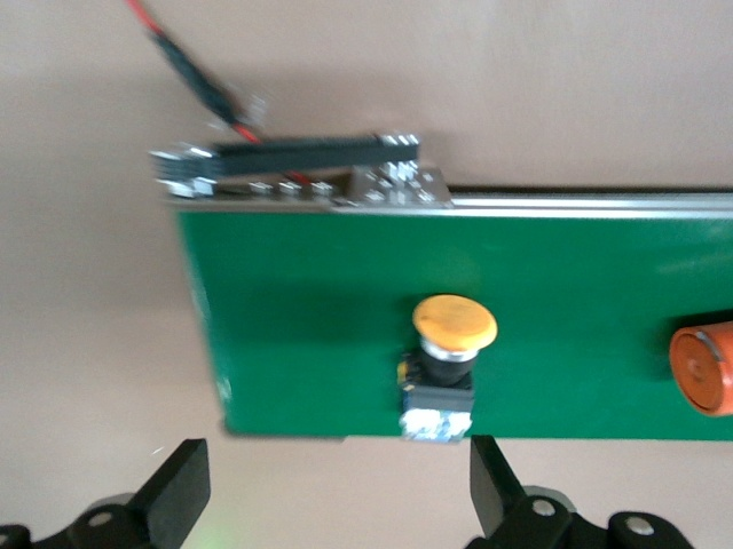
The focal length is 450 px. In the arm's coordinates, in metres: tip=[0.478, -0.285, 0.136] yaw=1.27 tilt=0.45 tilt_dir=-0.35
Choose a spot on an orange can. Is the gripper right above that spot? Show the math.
Orange can: pixel (701, 349)
Going straight down, the gripper lands at: (353, 318)
Gap right in the picture ≈ 0.169 m
Gap up in the picture ≈ -0.001 m
Picture right, in the arm's axes = (cos(yaw), sin(yaw)) = (cos(1.27), sin(1.27)) = (0.296, 0.955)
Picture up, in the arm's axes = (-sin(yaw), cos(yaw)) = (-0.955, 0.296)
Move = gap right × picture right + gap up × picture up = 0.169 × (0.296, 0.955) + (-0.001) × (-0.955, 0.296) = (0.051, 0.161) m
New position = tip + move = (0.478, -0.285) + (0.051, 0.161) = (0.529, -0.124) m
Distance to move = √(0.051² + 0.161²) = 0.169 m
Lined up (within 0.02 m)? 0.169 ≥ 0.02, so no
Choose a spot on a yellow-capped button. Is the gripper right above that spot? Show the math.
Yellow-capped button: pixel (454, 323)
Going straight down, the gripper lands at: (353, 318)
Gap right in the picture ≈ 0.050 m
Gap up in the picture ≈ 0.008 m
Picture right, in the arm's axes = (cos(yaw), sin(yaw)) = (cos(1.27), sin(1.27)) = (0.296, 0.955)
Picture up, in the arm's axes = (-sin(yaw), cos(yaw)) = (-0.955, 0.296)
Move = gap right × picture right + gap up × picture up = 0.050 × (0.296, 0.955) + 0.008 × (-0.955, 0.296) = (0.007, 0.050) m
New position = tip + move = (0.478, -0.285) + (0.007, 0.050) = (0.485, -0.235) m
Distance to move = √(0.007² + 0.050²) = 0.050 m
Lined up (within 0.02 m)? 0.050 ≥ 0.02, so no
